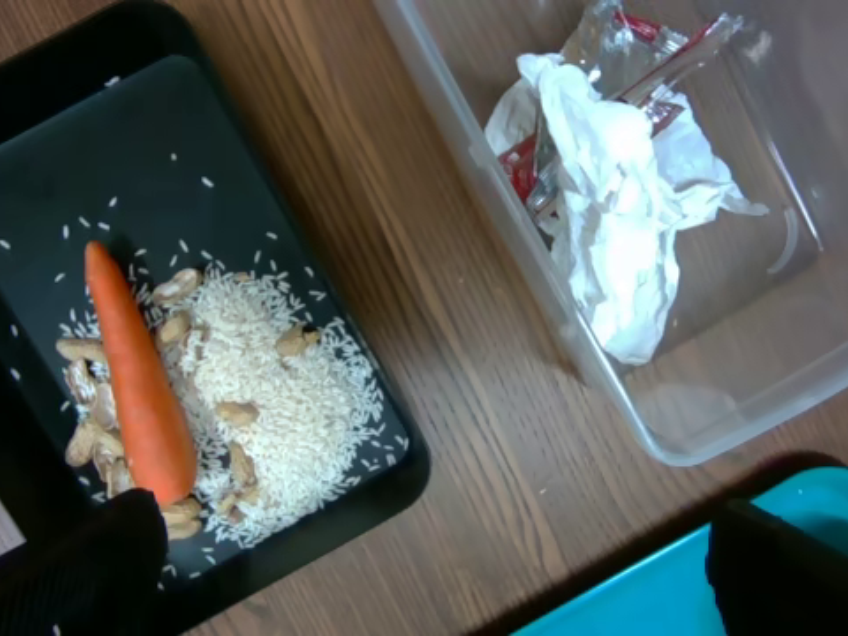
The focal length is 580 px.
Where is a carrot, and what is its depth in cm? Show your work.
Position in the image: (142, 398)
Edge pixels: (99, 242), (175, 502)
Apparent span = √((175 − 99)² + (502 − 242)²) = 271 px
True span ≈ 13.6 cm
Depth = focal length × true span ÷ apparent span = 580 × 13.6 ÷ 271 = 29.1 cm
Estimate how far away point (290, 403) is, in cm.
30.3
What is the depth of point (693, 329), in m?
0.33
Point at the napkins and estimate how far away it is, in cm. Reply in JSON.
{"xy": [622, 196], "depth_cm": 25.0}
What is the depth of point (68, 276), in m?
0.30
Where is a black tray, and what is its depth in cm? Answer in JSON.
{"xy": [15, 196], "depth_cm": 29.3}
